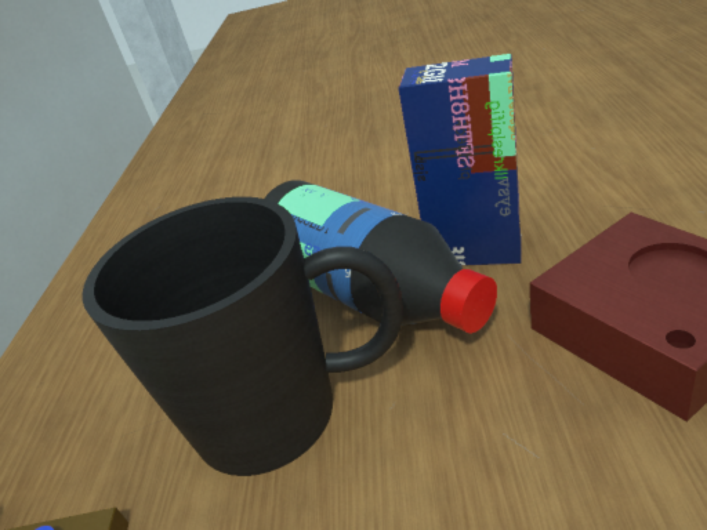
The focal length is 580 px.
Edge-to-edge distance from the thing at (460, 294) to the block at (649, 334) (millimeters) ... 16
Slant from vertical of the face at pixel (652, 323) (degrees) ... 90
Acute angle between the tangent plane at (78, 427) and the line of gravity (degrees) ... 90
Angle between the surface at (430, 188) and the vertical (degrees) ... 0
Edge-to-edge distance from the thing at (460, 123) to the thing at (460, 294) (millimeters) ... 9
